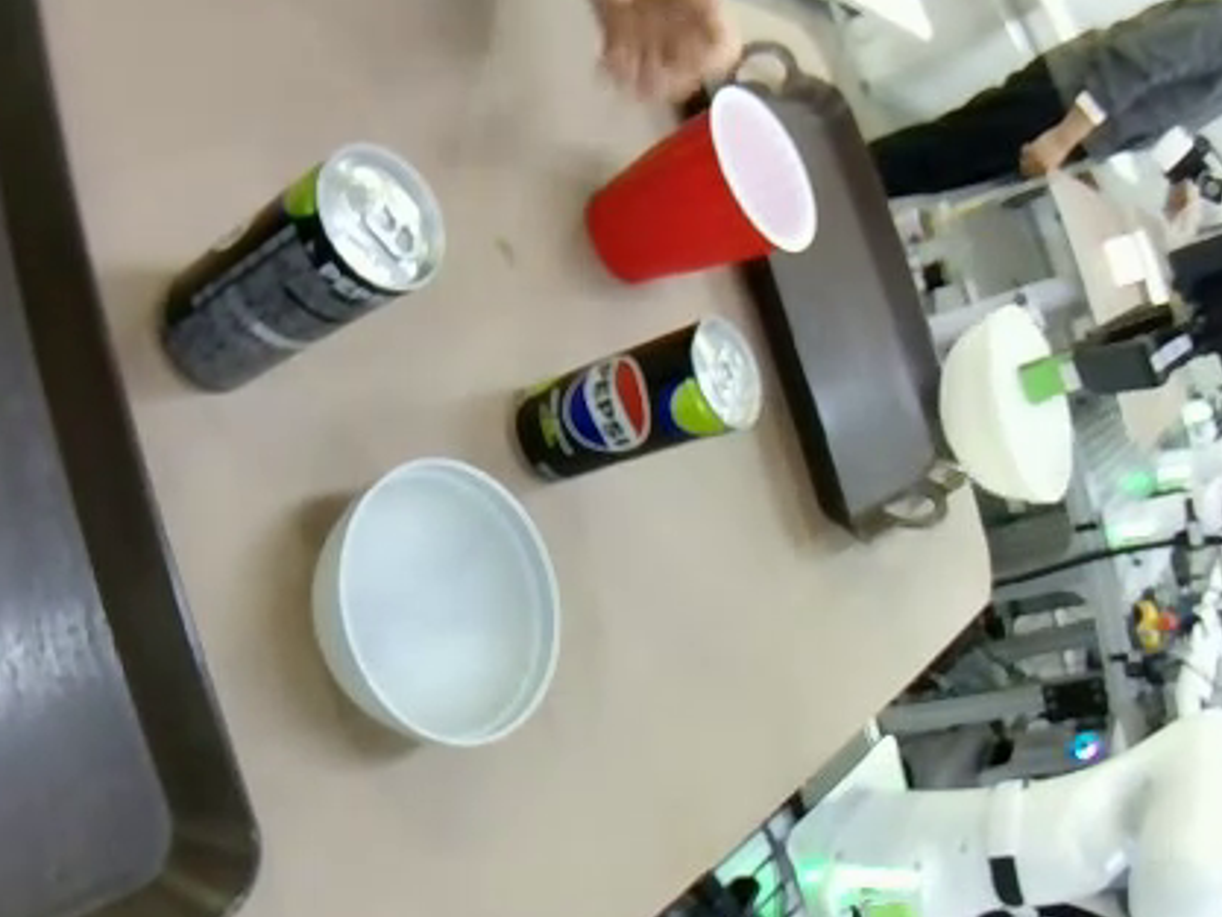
Say the depth of the red cup at <719, 197>. (Unit: metres) Answer: 0.532 metres
For a two-finger grasp, how wide is the dark can at <353, 235>, in metres? Answer: 0.049 metres
Quick one: depth of the dark can at <353, 235>, in metres? Answer: 0.327 metres
